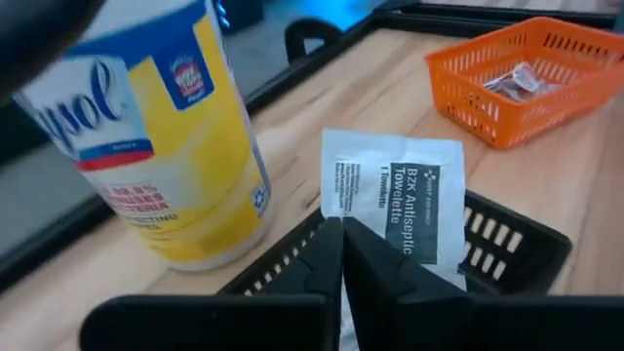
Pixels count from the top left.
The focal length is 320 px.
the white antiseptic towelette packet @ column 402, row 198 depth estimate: 12.2 cm
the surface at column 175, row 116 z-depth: 15.6 cm
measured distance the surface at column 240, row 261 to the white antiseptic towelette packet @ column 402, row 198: 16.0 cm
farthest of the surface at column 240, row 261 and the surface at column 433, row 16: the surface at column 433, row 16
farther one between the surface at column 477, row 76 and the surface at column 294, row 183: the surface at column 477, row 76
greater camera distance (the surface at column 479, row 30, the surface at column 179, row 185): the surface at column 479, row 30
